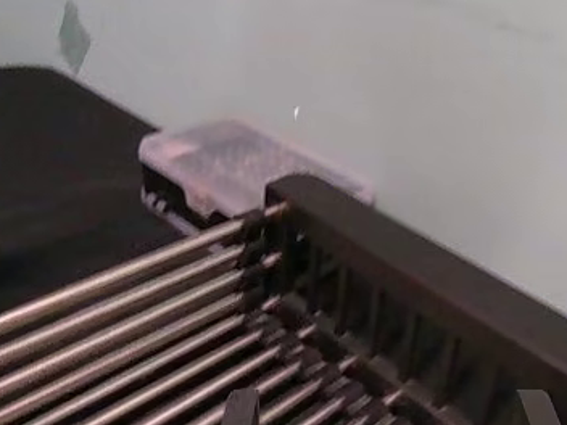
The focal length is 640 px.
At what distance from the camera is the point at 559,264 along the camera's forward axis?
0.339 m

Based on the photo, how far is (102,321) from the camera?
0.976ft

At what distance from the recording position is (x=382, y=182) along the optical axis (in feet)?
1.403

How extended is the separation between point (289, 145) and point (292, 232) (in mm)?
152

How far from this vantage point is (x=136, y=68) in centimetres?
63.6

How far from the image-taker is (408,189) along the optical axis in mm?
411

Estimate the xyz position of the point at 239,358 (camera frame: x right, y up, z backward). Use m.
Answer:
(-0.023, -0.078, -0.345)

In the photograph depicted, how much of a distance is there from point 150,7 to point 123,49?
0.251 ft

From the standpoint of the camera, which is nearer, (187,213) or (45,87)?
(187,213)

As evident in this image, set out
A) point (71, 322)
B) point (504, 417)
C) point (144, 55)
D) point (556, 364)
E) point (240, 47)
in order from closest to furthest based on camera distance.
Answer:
point (556, 364), point (504, 417), point (71, 322), point (240, 47), point (144, 55)

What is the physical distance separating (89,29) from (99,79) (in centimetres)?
5.1

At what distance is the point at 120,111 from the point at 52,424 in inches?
16.12

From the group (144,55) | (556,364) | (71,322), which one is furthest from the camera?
(144,55)

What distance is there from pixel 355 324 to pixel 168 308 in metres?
0.096

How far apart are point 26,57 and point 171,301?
616mm

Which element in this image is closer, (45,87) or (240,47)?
(240,47)

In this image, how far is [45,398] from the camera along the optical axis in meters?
0.295

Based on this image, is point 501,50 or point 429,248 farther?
point 501,50

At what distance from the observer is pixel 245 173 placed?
443 millimetres

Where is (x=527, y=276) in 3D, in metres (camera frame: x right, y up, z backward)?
(0.144, -0.038, -0.359)

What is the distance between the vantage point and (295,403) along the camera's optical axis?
312mm

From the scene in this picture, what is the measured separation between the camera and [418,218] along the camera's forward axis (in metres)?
0.412

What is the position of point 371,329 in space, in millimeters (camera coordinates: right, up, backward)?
(44, -59, -315)
